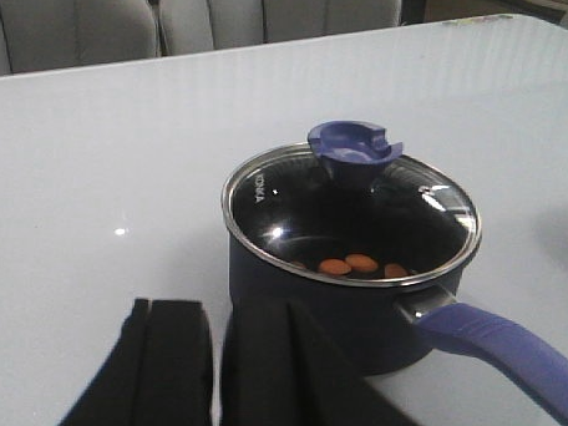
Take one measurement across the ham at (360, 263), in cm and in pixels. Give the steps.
True span ≈ 2.3 cm
Edge pixels: (346, 263), (378, 263)
Span in pixels = 378 - 346 = 32 px
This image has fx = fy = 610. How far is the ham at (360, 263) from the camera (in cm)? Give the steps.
Distance = focal length × true span / span in pixels = 610 × 2.3 / 32 = 43.8 cm
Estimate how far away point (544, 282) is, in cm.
48.8
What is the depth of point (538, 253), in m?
0.517
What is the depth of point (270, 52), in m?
0.906
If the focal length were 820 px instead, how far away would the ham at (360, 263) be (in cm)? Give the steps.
Distance = focal length × true span / span in pixels = 820 × 2.3 / 32 = 58.9 cm
